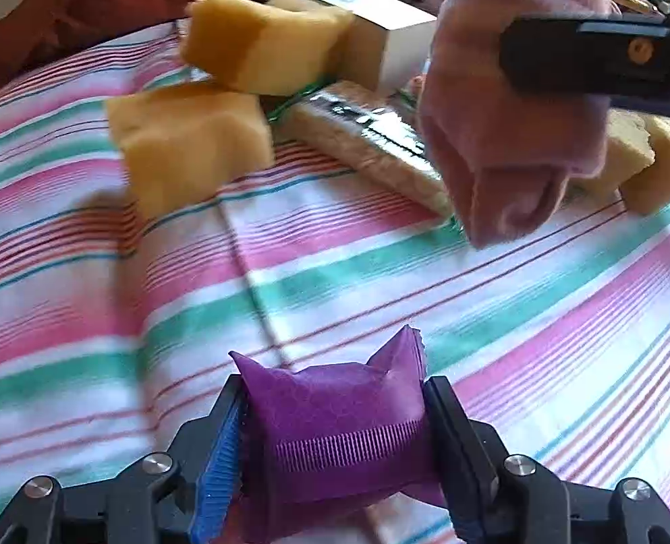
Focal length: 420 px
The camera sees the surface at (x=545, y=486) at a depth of 0.065 metres.
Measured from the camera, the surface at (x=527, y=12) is 0.081 metres away.
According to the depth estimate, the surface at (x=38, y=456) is 0.109 metres from the camera.
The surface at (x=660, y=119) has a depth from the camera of 0.192 metres.
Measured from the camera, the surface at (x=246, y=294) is 0.150 metres away.
